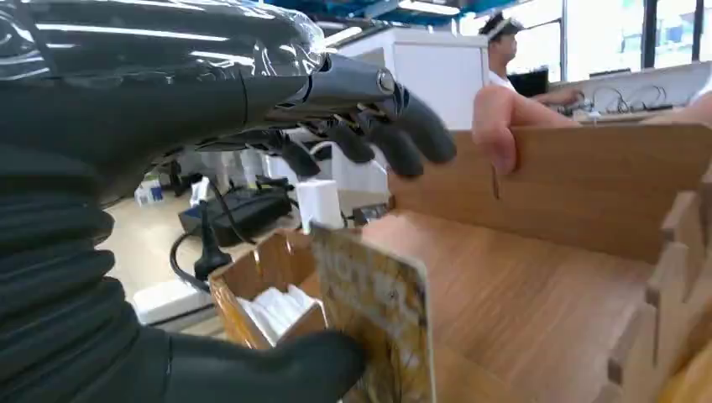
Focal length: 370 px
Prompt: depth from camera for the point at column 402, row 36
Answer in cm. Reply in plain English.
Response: From the viewpoint of this photo, the point at column 402, row 36 is 42 cm away.

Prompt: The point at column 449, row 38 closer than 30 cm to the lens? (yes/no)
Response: no

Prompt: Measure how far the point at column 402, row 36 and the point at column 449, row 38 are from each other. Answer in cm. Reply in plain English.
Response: Measured in 3D, the distance from the point at column 402, row 36 to the point at column 449, row 38 is 8 cm.

